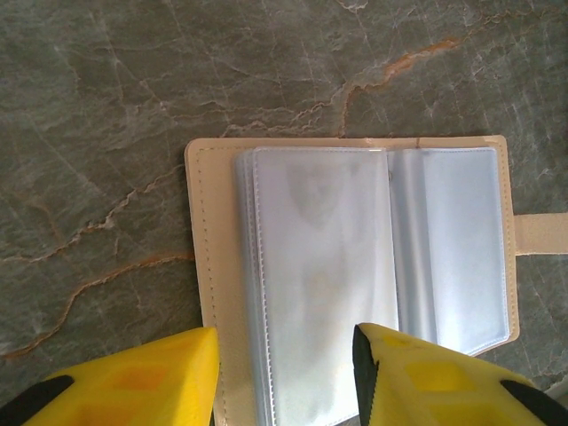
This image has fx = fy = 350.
Operator: left or right to line up w/ the beige wallet?
Robot: right
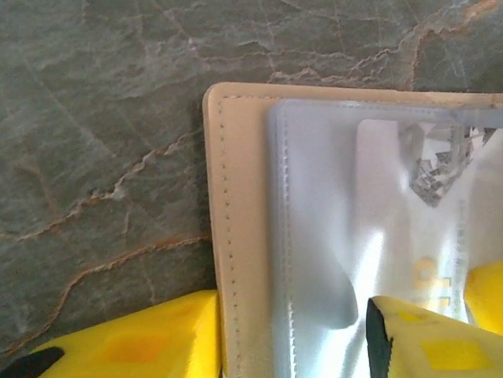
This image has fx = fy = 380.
Operator: left or right to line up w/ the beige wallet?
Robot: left
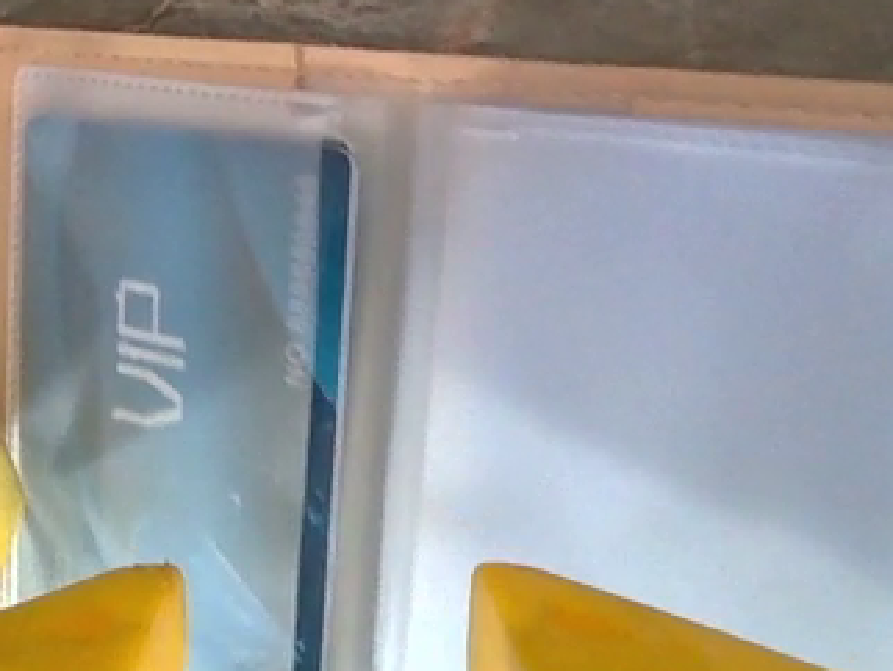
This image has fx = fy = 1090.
Operator: left or right to line up w/ the thin blue credit card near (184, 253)?
Robot: left
